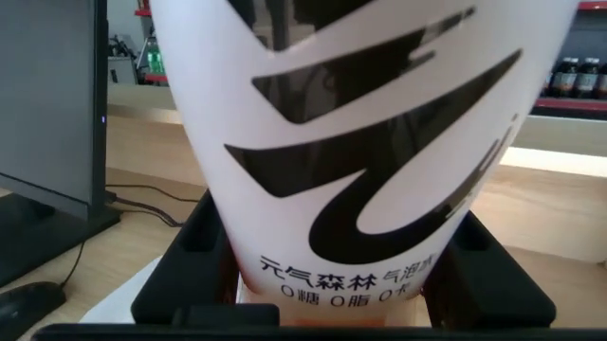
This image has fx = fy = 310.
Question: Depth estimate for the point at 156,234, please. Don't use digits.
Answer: forty-two centimetres

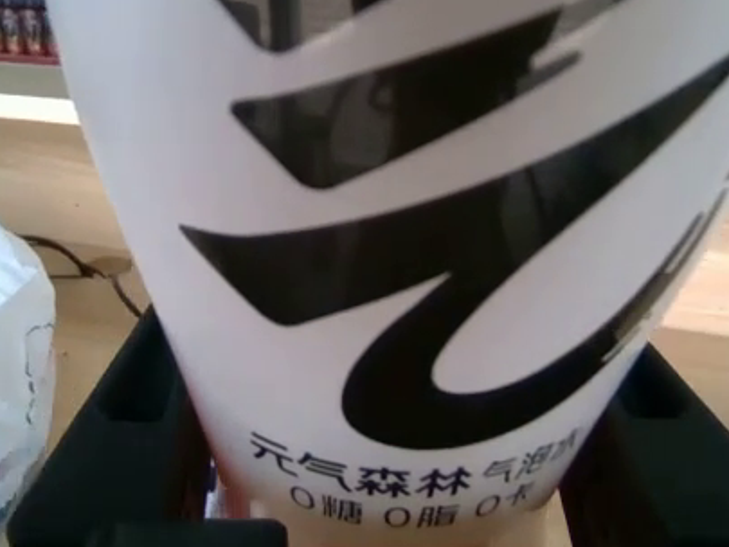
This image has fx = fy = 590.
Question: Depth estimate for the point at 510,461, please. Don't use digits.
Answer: seven centimetres

